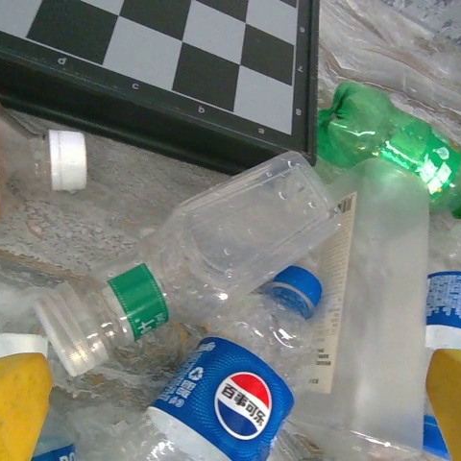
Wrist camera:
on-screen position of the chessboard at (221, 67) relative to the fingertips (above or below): above
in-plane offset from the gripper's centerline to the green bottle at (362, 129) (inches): 3.5 right, then 0.9 up
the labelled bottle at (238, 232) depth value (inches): 7.4
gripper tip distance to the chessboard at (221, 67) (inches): 8.0
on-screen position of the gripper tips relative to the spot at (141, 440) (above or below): above
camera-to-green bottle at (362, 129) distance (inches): 10.4
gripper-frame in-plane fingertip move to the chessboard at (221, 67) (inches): 0.4 left, then 2.5 up
